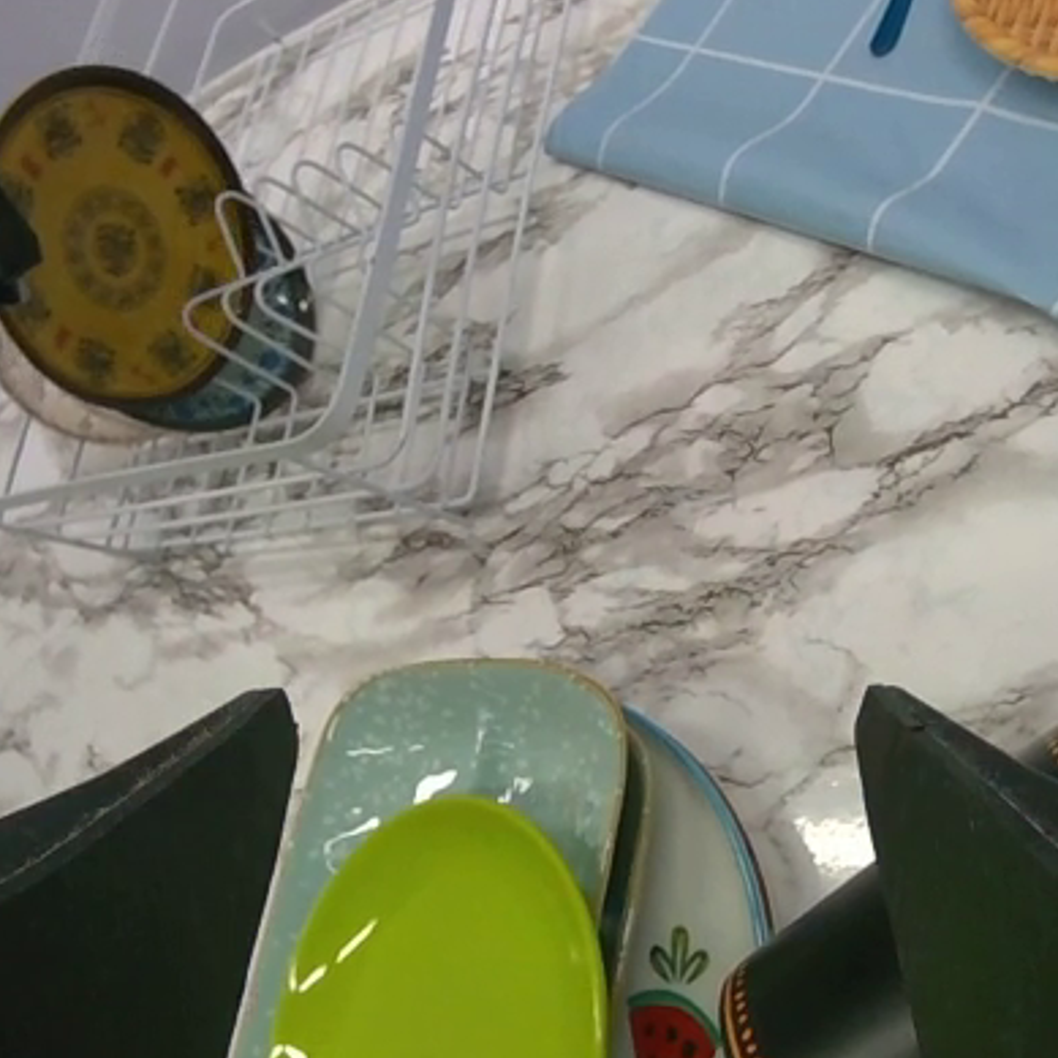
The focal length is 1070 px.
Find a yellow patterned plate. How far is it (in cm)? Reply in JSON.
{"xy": [112, 169], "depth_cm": 49.4}
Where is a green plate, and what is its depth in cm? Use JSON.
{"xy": [439, 1021], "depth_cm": 32.8}
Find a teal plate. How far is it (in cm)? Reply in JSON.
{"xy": [531, 735], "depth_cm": 36.8}
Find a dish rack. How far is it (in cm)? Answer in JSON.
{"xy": [379, 115], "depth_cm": 64.9}
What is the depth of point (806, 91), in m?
0.464
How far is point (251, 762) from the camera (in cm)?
13.1
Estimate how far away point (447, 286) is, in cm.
55.5
